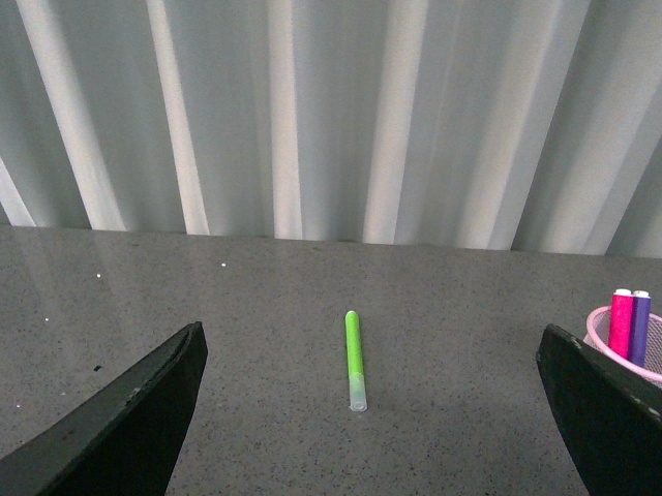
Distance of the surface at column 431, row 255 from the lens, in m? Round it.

It's roughly 0.67 m from the lens.

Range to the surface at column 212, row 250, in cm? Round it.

I'd say 65 cm.

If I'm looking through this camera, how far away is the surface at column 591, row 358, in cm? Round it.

About 8 cm from the camera.

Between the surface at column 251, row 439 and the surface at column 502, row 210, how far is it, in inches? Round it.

Just about 19 in.

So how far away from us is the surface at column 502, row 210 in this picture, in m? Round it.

Estimated at 0.64 m.

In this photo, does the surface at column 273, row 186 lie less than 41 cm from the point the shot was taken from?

No

